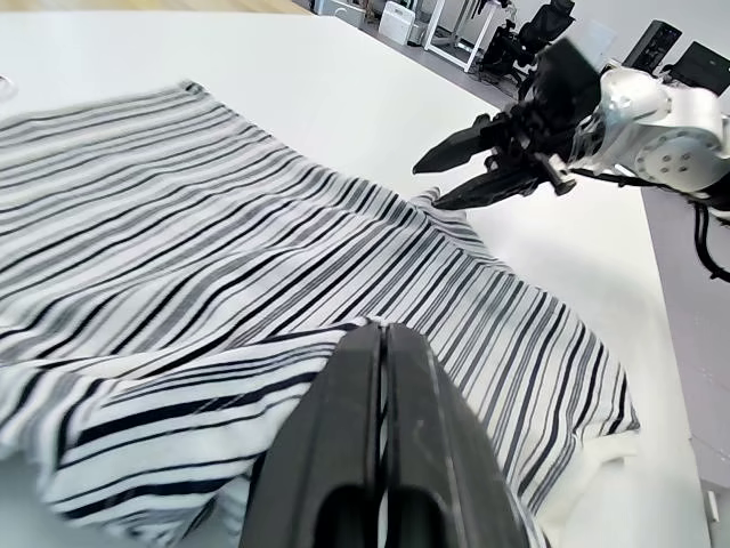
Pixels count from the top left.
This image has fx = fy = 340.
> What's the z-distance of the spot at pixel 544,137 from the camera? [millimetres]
255 mm.
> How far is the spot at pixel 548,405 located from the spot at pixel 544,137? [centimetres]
19.1 cm.
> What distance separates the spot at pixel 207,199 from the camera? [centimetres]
24.9 cm.
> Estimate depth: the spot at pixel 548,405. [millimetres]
223 mm.
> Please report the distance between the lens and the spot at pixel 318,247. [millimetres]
252 mm.
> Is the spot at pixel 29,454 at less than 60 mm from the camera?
No.
